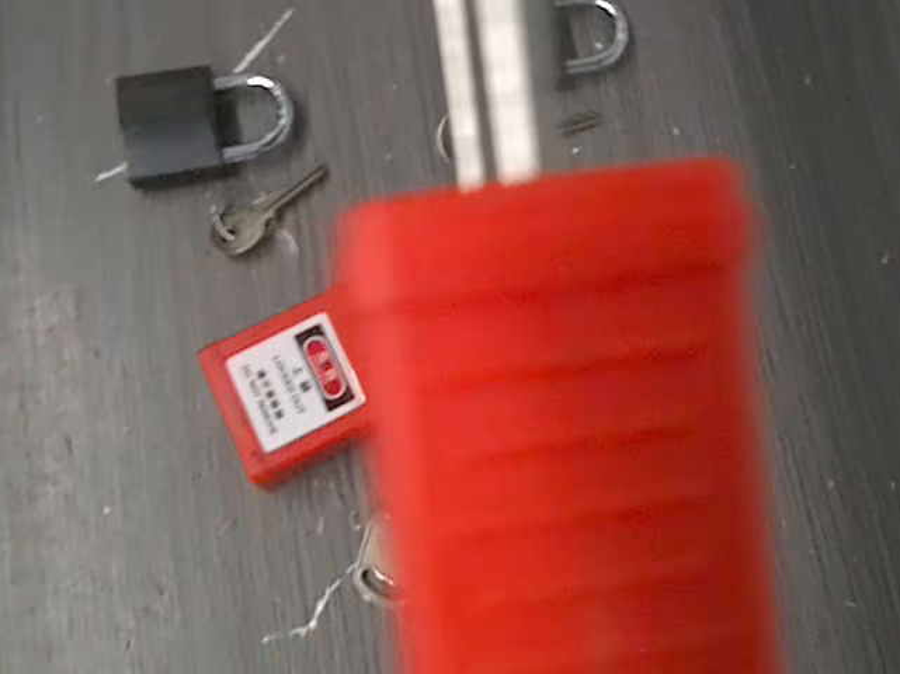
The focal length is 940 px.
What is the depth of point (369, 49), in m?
0.304
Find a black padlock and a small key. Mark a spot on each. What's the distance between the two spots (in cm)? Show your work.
Black padlock: pixel (166, 103), depth ≈ 28.2 cm
Small key: pixel (240, 226), depth ≈ 28.8 cm
Gap in the image plane ≈ 3.9 cm
Depth gap = 28.8 − 28.2 = 0.6 cm
Distance = √(gap in the image plane² + depth gap²) = √(3.9² + 0.6²) = 3.9 cm
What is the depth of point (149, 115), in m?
0.280
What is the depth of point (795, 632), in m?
0.278
